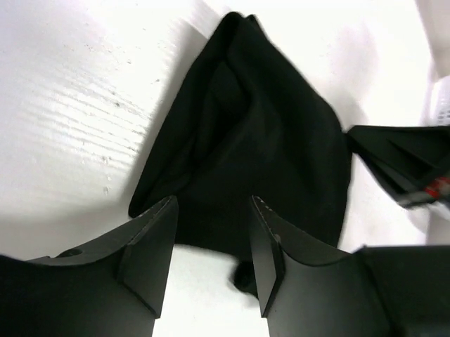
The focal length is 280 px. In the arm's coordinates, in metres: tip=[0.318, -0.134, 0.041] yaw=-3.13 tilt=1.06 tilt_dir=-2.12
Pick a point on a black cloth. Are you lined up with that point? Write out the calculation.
Black cloth: pixel (247, 130)
Where the gripper would land, going straight down: (182, 197)
Gap right in the image: about 0.048 m
Gap up in the image: about 0.044 m
Image right, in the arm's axes = (cos(yaw), sin(yaw)) = (cos(-3.13), sin(-3.13)) = (-1.000, -0.012)
Image up, in the arm's axes = (-sin(yaw), cos(yaw)) = (0.012, -1.000)
Move = gap right * image right + gap up * image up = 0.048 * (-1.000, -0.012) + 0.044 * (0.012, -1.000) = (-0.047, -0.045) m
Goal = tip + move = (0.318, -0.134) + (-0.047, -0.045) = (0.271, -0.179) m
Length of the move = sqrt((-0.047)^2 + (-0.045)^2) = 0.065 m
Lined up (within 0.02 m)? 0.065 >= 0.02, so no
